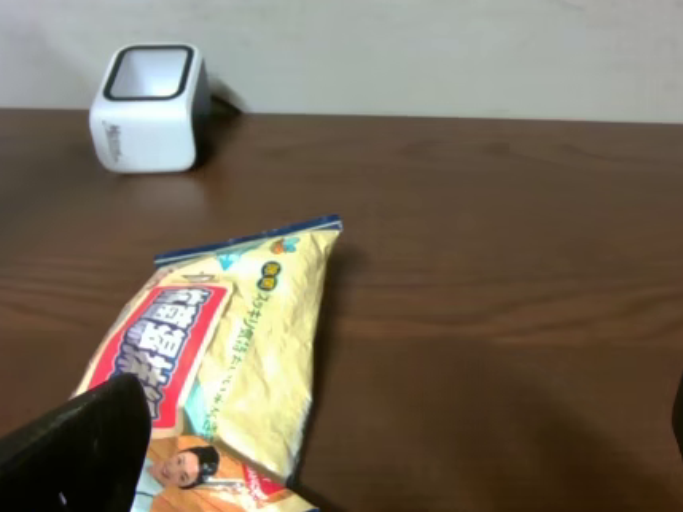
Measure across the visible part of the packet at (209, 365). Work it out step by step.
Actual size ≈ 10.0 cm
Edge pixels: (94, 356), (311, 374)
Size in pixels = √((311 − 94)² + (374 − 356)²) = 218 px
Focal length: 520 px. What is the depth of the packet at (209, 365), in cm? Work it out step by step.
Depth = focal length × actual size / size in pixels = 520 × 10.0 / 218 = 23.9 cm
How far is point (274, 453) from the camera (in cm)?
22.7
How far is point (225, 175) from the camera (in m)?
0.470
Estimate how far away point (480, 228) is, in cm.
40.4
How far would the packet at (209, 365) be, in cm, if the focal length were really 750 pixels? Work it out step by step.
Depth = focal length × actual size / size in pixels = 750 × 10.0 / 218 = 34.4 cm
